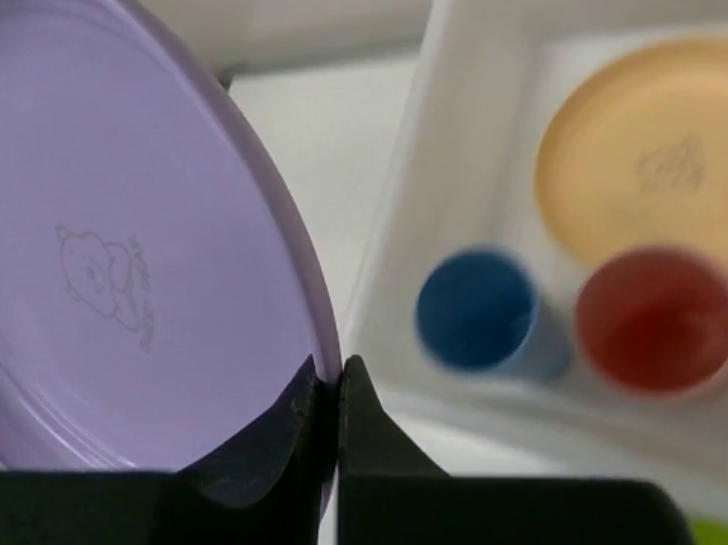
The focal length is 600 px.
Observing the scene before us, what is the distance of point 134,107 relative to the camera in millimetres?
154

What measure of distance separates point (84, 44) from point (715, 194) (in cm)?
44.0

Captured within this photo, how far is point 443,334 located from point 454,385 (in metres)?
0.070

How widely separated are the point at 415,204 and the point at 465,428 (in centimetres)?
17.5

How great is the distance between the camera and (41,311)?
0.695 feet

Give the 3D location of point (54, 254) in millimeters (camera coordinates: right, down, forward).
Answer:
(-103, -6, 197)

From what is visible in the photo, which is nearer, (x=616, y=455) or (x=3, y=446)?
(x=3, y=446)

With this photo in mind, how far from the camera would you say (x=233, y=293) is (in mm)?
163

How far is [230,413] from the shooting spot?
0.592ft

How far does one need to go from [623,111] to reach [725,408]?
246 millimetres

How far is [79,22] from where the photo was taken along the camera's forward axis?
0.486ft

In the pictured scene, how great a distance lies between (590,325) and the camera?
1.194 ft

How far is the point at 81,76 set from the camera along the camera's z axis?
159mm

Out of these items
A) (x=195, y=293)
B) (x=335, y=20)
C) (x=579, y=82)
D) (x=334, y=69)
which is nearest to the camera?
(x=195, y=293)

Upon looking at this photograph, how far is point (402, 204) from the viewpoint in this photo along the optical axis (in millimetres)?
464

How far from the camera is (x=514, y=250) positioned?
52.7 centimetres

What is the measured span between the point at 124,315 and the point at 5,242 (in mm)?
56

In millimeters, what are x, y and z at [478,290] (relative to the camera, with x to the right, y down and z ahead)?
(80, 12, 417)

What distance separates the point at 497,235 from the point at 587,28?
0.191 m

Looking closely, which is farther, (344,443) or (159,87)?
(159,87)

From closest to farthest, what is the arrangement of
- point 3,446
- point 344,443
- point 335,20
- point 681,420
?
point 344,443
point 3,446
point 681,420
point 335,20

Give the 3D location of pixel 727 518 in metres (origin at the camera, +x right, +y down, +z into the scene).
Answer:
(0.238, 0.161, 0.384)

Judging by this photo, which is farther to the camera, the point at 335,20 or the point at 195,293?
the point at 335,20
